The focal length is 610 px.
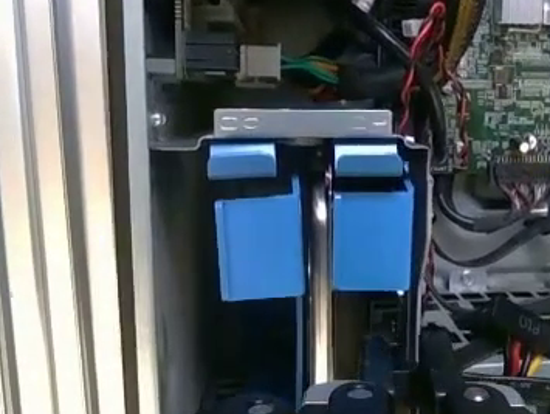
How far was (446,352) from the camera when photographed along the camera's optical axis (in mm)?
143

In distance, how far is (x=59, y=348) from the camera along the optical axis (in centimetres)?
33.8

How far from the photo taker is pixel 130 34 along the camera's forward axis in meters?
0.138

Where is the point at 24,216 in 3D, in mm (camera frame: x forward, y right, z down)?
(326, -124, 4)

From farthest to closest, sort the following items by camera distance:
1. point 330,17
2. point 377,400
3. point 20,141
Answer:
point 20,141 → point 330,17 → point 377,400

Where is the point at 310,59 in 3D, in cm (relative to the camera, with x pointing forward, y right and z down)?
(22.2, 1.3, -5.4)

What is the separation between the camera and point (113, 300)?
0.333 m

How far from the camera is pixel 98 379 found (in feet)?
1.117

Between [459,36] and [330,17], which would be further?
[330,17]

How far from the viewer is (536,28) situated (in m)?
0.275

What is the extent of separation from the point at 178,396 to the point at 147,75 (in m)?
0.107

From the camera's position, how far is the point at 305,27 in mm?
279

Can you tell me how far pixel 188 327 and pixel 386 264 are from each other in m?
0.082

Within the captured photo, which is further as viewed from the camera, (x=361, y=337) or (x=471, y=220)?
(x=471, y=220)

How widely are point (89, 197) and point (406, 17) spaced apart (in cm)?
18.1

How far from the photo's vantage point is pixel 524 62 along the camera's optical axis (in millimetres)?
280

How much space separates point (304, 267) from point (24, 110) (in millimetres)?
212

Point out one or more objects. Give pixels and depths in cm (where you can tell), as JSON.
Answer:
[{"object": "cables", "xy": [546, 337]}, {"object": "disk", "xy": [371, 238], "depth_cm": 15.7}]
